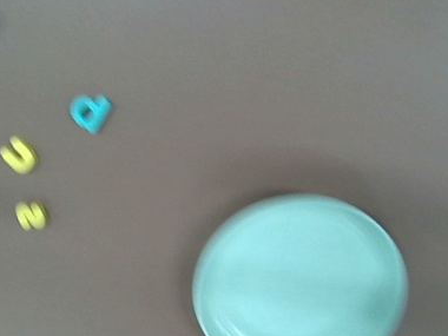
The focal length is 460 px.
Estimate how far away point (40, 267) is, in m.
0.453
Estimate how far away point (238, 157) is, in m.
0.409
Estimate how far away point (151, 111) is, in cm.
39.5
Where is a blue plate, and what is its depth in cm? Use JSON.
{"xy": [302, 282], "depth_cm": 44.8}
